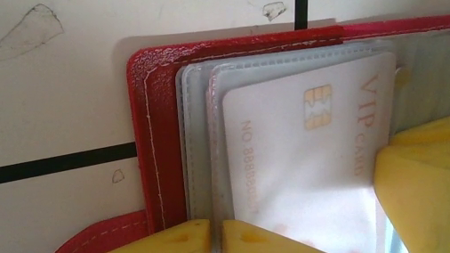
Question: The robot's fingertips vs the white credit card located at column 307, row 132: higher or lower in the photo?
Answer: lower

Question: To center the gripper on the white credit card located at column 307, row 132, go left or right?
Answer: right

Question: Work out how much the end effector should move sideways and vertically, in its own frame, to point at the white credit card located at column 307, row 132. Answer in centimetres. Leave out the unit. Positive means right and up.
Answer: [2.4, 2.5]

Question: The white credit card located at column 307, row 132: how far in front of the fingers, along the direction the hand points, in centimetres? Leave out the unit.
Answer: 1.2

